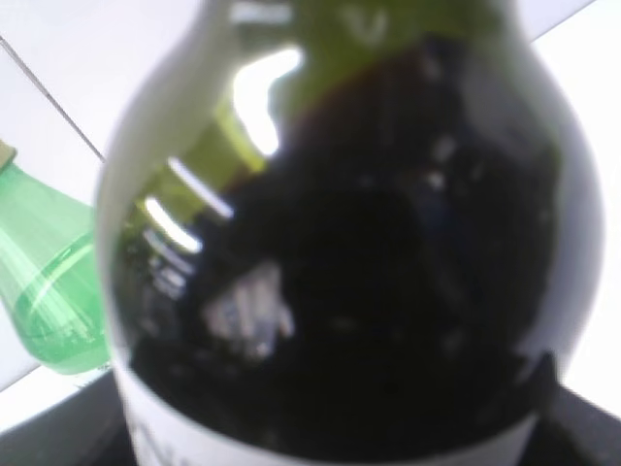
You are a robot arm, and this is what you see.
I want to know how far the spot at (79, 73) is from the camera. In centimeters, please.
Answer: Depth: 33.2 centimetres.
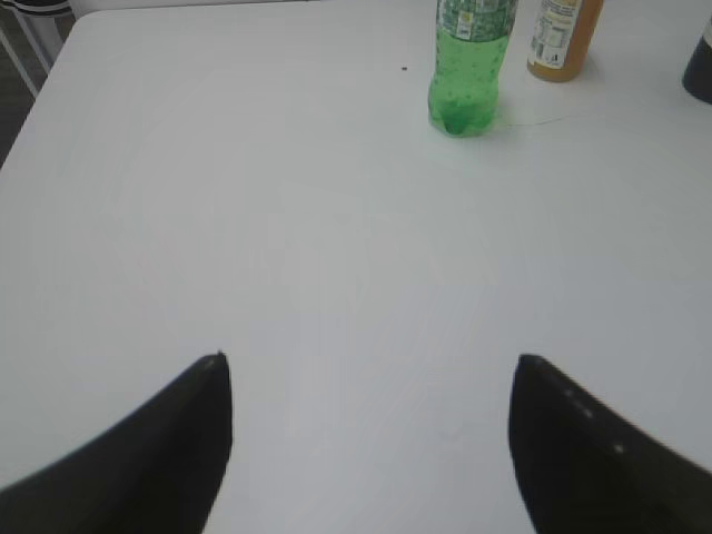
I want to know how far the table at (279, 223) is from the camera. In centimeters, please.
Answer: Depth: 43.6 centimetres.
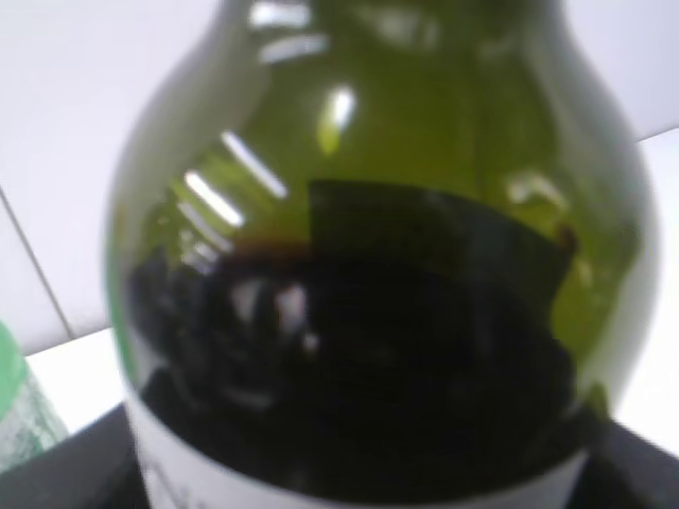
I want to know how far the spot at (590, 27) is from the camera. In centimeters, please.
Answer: Depth: 52.2 centimetres.
